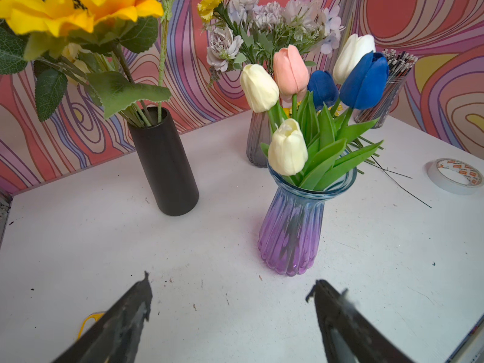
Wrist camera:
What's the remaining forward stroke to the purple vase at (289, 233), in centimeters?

roughly 16.4 centimeters

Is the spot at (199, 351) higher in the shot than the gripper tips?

no

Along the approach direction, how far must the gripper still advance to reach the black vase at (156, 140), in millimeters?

roughly 261 millimeters

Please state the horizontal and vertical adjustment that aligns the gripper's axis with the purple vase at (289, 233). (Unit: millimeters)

right by 87 millimeters and down by 110 millimeters

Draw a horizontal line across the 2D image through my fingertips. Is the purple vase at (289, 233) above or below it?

above

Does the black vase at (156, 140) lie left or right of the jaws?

left

